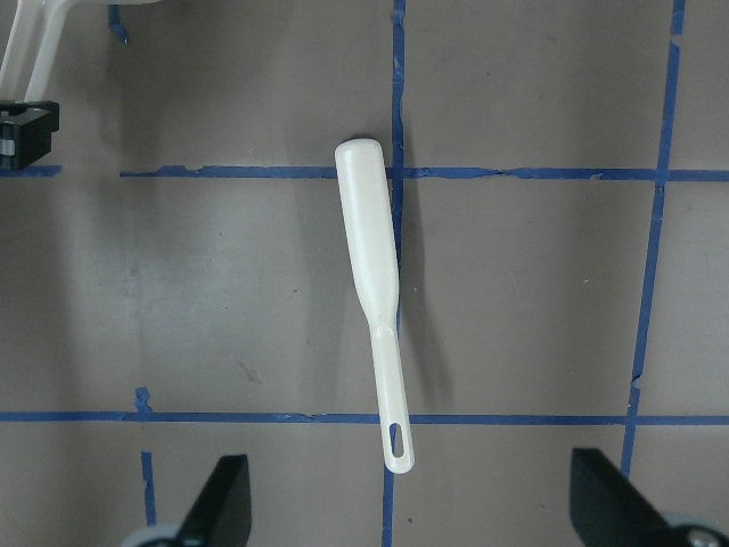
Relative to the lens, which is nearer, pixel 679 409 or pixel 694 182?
pixel 694 182

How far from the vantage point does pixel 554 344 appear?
0.507 m

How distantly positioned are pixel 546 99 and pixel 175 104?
323mm

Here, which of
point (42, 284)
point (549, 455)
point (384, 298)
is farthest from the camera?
point (549, 455)

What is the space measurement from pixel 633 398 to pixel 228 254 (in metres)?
0.414

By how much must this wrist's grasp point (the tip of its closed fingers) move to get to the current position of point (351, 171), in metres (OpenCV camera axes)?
(-0.024, -0.142, 0.276)

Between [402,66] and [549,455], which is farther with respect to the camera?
[549,455]

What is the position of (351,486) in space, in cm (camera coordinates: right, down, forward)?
(-1.6, 21.6, 53.8)

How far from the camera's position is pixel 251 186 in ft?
1.569

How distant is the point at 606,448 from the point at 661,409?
65 mm

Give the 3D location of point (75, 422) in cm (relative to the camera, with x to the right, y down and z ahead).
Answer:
(-28.9, 14.8, 52.5)

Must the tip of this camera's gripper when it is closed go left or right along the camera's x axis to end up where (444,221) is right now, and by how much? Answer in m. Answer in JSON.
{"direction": "right", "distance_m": 0.059}

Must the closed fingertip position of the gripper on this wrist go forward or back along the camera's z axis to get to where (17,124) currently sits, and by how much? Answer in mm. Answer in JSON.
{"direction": "forward", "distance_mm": 174}

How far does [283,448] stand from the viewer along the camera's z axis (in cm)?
53.0

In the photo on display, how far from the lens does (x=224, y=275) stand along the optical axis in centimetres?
49.5

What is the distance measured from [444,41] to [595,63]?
5.15 inches

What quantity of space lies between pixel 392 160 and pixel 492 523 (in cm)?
38.2

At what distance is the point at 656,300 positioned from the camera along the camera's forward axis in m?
0.497

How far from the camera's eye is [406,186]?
478 mm

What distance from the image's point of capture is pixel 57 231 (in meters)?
0.486

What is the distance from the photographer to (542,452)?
530mm

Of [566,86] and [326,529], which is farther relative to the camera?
[326,529]

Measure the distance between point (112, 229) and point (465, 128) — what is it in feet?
1.091

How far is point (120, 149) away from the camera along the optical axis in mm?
471

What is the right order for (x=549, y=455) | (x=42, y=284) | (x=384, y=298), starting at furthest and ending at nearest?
(x=549, y=455), (x=42, y=284), (x=384, y=298)

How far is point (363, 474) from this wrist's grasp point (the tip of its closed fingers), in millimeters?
403

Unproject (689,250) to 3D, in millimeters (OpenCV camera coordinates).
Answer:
(298, -22, 487)
